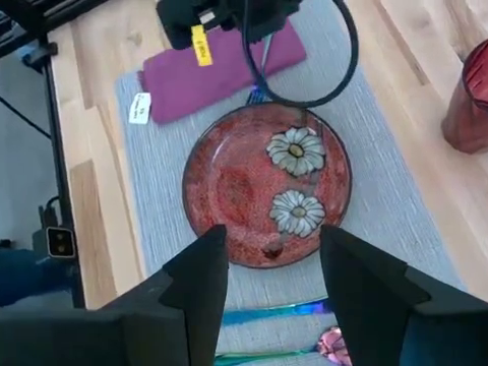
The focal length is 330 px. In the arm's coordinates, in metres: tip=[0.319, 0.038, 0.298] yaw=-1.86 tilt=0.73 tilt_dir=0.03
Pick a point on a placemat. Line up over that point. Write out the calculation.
Placemat: pixel (386, 218)
Where the gripper would land: (325, 279)
Gap right in the picture ≈ 0.077 m
Gap up in the picture ≈ 0.068 m
Picture right, in the arm's axes = (cos(yaw), sin(yaw)) = (cos(-1.86), sin(-1.86)) = (-0.285, -0.958)
Picture up, in the arm's axes = (-sin(yaw), cos(yaw)) = (0.958, -0.285)
Move = gap right × picture right + gap up × picture up = 0.077 × (-0.285, -0.958) + 0.068 × (0.958, -0.285) = (0.043, -0.093) m
Goal = tip + move = (0.319, 0.038) + (0.043, -0.093) = (0.362, -0.055) m
Distance to move = √(0.043² + (-0.093)²) = 0.102 m
Lined up before the move (within 0.02 m)? 0.102 ≥ 0.02, so no
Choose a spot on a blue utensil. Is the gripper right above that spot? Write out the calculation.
Blue utensil: pixel (258, 97)
Where the gripper would land: (325, 279)
Gap right in the picture ≈ -0.072 m
Gap up in the picture ≈ 0.249 m
Picture right, in the arm's axes = (cos(yaw), sin(yaw)) = (cos(-1.86), sin(-1.86)) = (-0.285, -0.958)
Picture up, in the arm's axes = (-sin(yaw), cos(yaw)) = (0.958, -0.285)
Move = gap right × picture right + gap up × picture up = -0.072 × (-0.285, -0.958) + 0.249 × (0.958, -0.285) = (0.259, -0.002) m
Goal = tip + move = (0.319, 0.038) + (0.259, -0.002) = (0.578, 0.036) m
Distance to move = √(0.259² + (-0.002)²) = 0.259 m
Lined up (within 0.02 m)? 0.259 ≥ 0.02, so no
